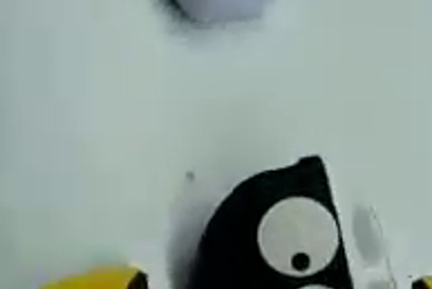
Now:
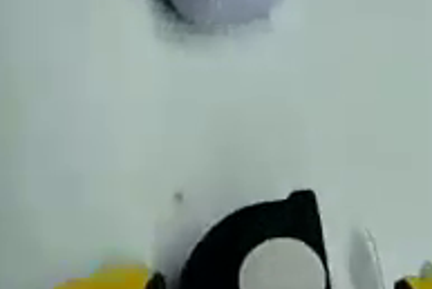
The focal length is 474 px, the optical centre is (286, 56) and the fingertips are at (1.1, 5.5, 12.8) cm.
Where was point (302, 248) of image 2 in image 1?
[314, 206]
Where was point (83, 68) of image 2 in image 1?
[93, 61]
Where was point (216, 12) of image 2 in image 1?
[215, 10]
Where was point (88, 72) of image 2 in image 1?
[98, 65]
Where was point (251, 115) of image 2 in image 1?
[252, 103]
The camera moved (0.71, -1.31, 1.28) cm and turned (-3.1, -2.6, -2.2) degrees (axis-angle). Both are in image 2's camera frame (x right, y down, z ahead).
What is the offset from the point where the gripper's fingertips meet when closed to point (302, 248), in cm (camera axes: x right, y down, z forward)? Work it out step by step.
Same point in image 1: (314, 206)
Lens distortion: too large to triangulate
Depth by eye ≈ 10.9 cm
Right of the camera ≈ 0.4 cm
Down from the camera ≈ 4.7 cm
From the fingertips = (right, down, depth) - fingertips = (0.4, 4.7, 10.9) - (1.1, 5.5, 12.8) = (-0.7, -0.8, -1.9) cm
Is that point where the fingertips would close? yes
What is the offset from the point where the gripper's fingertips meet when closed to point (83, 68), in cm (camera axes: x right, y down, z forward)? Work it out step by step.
Same point in image 1: (93, 61)
Lens distortion: significant, but it mostly cancels in the depth
Without the rotation = (93, 61) rotated by (3.1, 2.6, 2.2) degrees = (118, 29)
Parallax in y = 29 - 68 = -39 px
Pixels from centre = 29 - 56 = -27 px
Depth = (focal length * move down - pixels from centre * move ahead) / parallax = (474 * (-1.31) - (-27) * 1.28) / (-39) = (-620.94 - (-34.56)) / (-39) = -586.38 / (-39) = 15.0 cm
Right of the camera ≈ -6.9 cm
Down from the camera ≈ 0.4 cm
From the fingertips = (right, down, depth) - fingertips = (-6.9, 0.4, 15.0) - (1.1, 5.5, 12.8) = (-8.0, -5.1, 2.2) cm
Is that point where the fingertips would close? no
